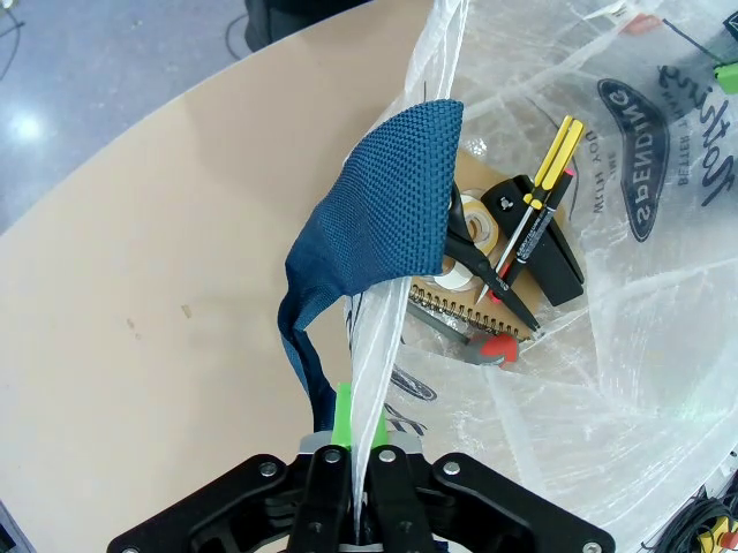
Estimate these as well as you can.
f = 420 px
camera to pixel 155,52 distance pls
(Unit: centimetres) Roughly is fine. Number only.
116

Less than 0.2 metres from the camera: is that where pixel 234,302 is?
No.

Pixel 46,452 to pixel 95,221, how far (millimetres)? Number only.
263

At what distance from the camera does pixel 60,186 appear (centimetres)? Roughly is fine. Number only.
35

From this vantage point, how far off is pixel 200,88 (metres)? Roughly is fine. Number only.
0.36

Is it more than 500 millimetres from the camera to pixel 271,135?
No.

